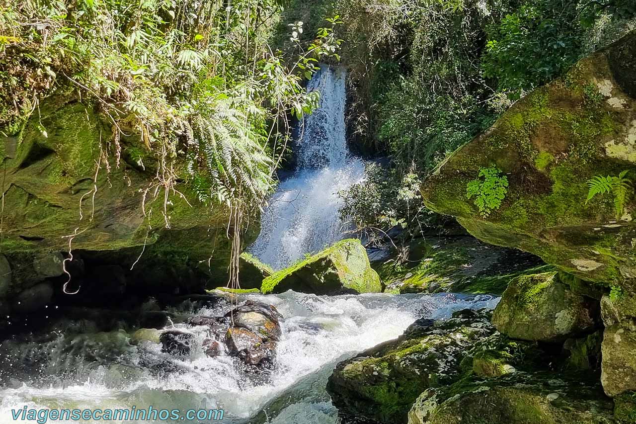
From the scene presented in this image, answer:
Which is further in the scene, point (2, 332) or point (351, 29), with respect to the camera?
point (351, 29)

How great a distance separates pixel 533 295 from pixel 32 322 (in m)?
7.03

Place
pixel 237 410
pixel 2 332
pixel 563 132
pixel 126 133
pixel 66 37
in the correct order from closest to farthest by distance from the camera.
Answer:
pixel 563 132 < pixel 66 37 < pixel 126 133 < pixel 237 410 < pixel 2 332

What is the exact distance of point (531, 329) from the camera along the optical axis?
3971 millimetres

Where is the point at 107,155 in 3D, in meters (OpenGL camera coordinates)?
(-2.13, 0.57, -4.55)

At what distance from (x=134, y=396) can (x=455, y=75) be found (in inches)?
421

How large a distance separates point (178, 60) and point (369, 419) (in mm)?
4211

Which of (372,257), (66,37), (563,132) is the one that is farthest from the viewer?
(372,257)

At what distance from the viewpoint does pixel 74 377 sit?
5.86 m

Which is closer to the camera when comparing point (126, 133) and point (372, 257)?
point (126, 133)

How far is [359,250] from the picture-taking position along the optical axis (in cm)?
1080

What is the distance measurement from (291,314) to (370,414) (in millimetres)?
3972

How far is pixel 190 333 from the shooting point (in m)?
7.09

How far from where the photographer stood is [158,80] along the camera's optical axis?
458cm

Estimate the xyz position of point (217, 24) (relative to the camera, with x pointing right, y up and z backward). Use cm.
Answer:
(-140, 262, -627)

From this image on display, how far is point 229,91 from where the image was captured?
5.17 metres

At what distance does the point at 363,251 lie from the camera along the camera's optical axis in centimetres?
1103

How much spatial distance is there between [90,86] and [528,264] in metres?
8.60

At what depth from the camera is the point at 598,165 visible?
276 centimetres

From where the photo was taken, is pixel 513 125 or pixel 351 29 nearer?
pixel 513 125

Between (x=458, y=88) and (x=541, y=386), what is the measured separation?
1018 cm

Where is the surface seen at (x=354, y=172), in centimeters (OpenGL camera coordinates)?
(133, 146, -1658)

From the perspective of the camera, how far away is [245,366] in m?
6.18
